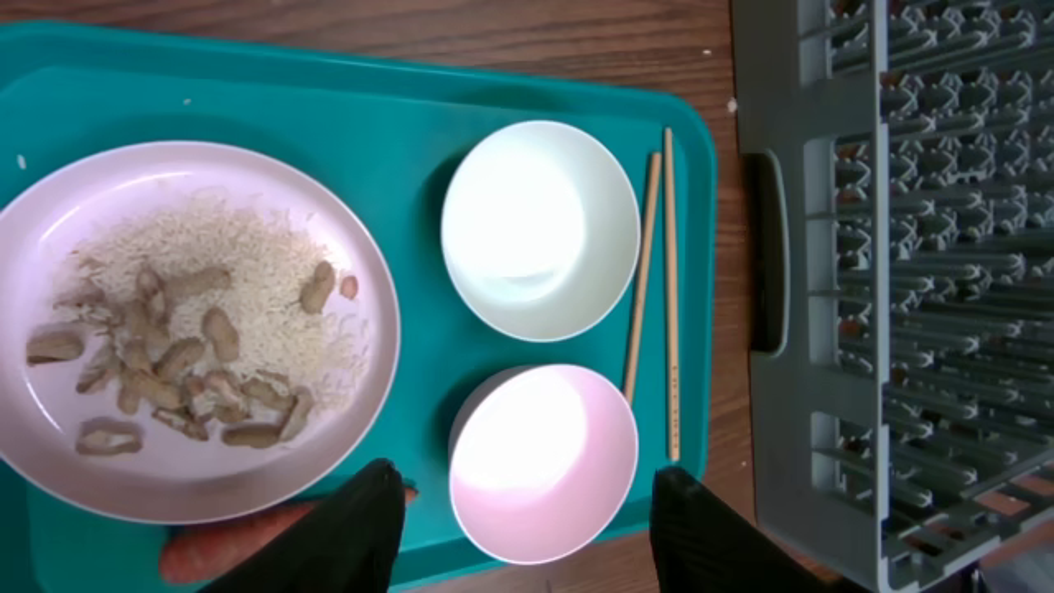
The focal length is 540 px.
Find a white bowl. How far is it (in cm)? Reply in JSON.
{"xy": [539, 208], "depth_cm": 33.6}
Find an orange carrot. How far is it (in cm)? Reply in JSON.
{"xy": [209, 549], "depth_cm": 26.4}
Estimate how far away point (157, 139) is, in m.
0.259
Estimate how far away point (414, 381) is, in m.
0.323
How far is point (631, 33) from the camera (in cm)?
35.5
